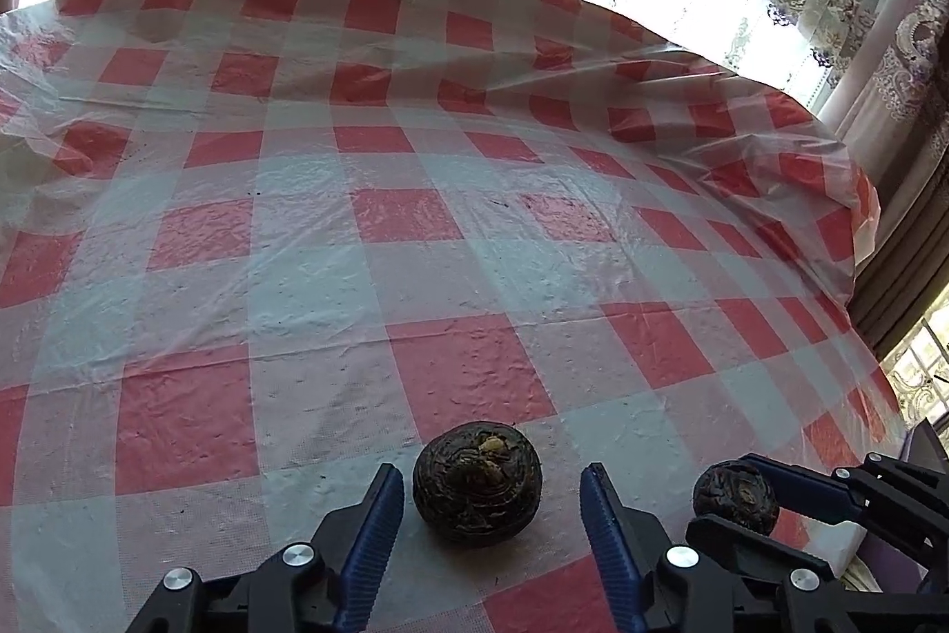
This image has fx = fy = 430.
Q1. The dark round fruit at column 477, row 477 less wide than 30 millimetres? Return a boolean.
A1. false

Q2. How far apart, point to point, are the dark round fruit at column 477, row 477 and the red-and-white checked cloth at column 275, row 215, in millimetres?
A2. approx. 178 millimetres

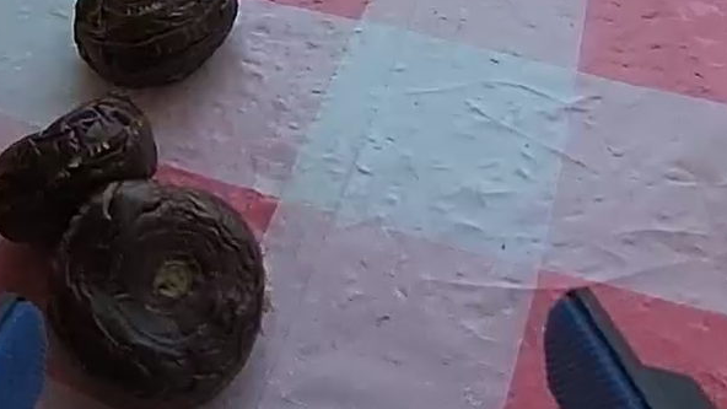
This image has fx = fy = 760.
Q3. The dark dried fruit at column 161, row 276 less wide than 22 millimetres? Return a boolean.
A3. false

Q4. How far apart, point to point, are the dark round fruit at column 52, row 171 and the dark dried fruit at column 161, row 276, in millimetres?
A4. approx. 29 millimetres

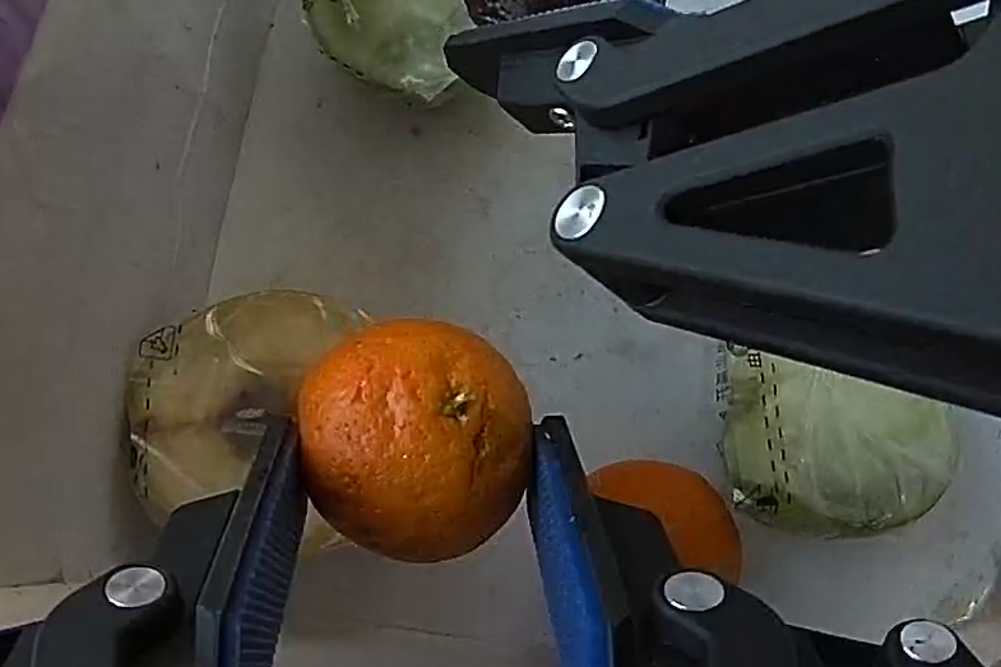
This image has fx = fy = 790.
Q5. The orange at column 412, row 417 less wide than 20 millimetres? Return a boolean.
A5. false

